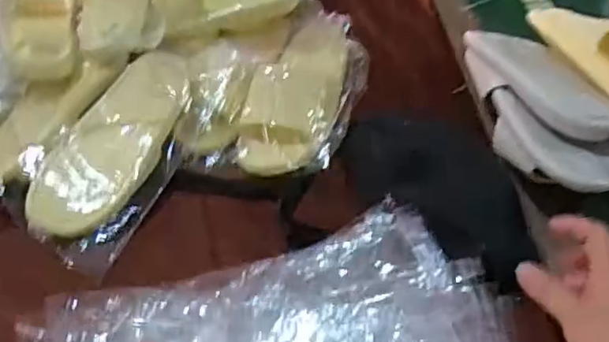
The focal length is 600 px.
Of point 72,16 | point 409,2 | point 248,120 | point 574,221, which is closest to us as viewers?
point 574,221

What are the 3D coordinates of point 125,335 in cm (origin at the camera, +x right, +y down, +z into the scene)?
(-16.3, 15.0, 54.9)

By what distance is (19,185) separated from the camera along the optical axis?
0.687m

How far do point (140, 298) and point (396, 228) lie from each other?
0.852 feet

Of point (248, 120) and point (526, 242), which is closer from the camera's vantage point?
point (526, 242)

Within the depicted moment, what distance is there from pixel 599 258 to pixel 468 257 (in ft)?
0.446

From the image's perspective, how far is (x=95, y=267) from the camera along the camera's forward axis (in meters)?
0.649

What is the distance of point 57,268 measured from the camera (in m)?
0.645

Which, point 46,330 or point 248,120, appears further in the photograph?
point 248,120

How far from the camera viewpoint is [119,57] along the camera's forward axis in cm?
75.3

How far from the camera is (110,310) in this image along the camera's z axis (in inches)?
21.88

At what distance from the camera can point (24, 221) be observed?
680mm

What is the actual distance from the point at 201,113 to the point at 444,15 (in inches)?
16.31

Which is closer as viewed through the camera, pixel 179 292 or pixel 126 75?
pixel 179 292

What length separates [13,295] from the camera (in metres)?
0.633

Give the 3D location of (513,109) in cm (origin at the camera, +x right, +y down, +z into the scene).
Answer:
(23.5, -7.0, 67.9)

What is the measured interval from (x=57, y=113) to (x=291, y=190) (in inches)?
11.53

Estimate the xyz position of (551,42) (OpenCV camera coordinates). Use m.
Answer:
(0.300, -0.156, 0.731)

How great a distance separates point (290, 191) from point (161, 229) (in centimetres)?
15.7

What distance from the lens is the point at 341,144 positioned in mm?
715

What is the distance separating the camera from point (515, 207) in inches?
26.07

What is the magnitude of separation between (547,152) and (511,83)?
11.3 cm

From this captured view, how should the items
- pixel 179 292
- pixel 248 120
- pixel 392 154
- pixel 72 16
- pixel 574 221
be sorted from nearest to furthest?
pixel 574 221 < pixel 179 292 < pixel 392 154 < pixel 248 120 < pixel 72 16
